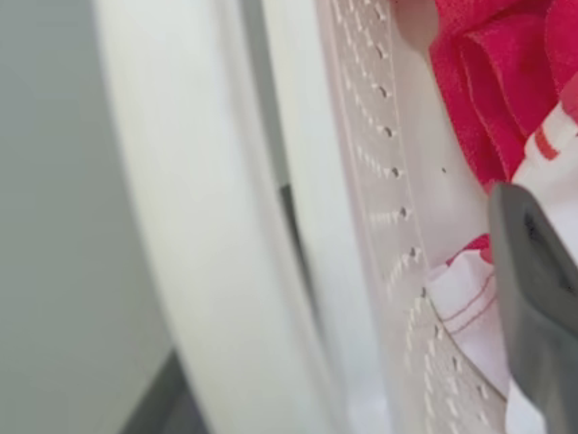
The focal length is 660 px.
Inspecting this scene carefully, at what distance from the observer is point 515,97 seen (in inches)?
5.99

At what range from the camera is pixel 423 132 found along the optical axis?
0.580 ft

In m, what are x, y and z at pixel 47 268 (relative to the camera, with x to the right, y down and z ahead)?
(-0.076, 0.016, 0.222)

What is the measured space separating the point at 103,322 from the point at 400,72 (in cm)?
12.3

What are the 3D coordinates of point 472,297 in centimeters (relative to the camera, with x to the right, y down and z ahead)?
(4.7, 2.0, 16.5)

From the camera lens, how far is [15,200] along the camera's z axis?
22.3 cm

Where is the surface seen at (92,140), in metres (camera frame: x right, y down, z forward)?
(-0.063, -0.025, 0.221)

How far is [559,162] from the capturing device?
0.145m

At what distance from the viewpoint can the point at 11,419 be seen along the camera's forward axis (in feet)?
0.732

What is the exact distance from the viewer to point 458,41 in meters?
0.158

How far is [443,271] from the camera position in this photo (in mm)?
170

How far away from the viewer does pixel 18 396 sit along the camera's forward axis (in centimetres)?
22.3

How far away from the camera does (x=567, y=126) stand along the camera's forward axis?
0.143 meters
